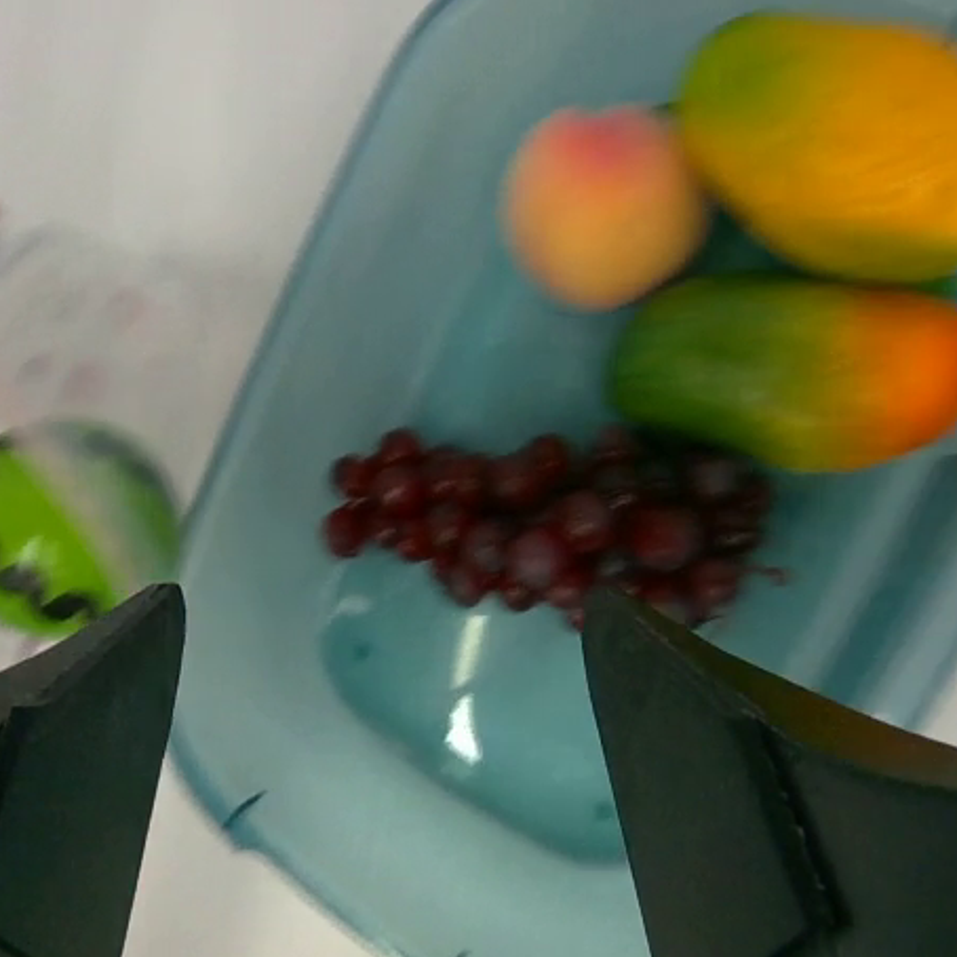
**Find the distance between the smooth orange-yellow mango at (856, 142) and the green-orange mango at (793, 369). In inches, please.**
2.7 in

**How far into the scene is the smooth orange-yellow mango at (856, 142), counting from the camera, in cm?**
23.2 cm

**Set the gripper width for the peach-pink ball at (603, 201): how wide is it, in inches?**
2.6 in

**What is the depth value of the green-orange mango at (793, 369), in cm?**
26.6 cm

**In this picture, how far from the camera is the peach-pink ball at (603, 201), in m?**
0.285 m

